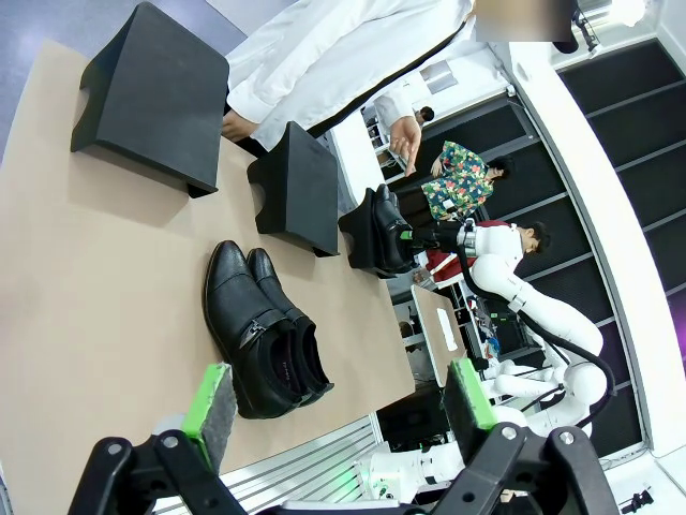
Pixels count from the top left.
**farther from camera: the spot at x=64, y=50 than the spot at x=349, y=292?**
No

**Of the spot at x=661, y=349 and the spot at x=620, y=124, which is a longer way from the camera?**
spot at x=620, y=124

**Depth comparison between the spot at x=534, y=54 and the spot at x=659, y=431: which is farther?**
spot at x=534, y=54

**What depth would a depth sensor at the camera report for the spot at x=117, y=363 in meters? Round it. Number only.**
0.4

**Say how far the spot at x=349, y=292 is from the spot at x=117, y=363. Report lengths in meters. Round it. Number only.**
0.7

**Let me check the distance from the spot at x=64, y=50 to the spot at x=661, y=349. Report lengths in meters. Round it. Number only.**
5.0

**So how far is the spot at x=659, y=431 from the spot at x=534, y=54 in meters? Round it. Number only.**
4.9

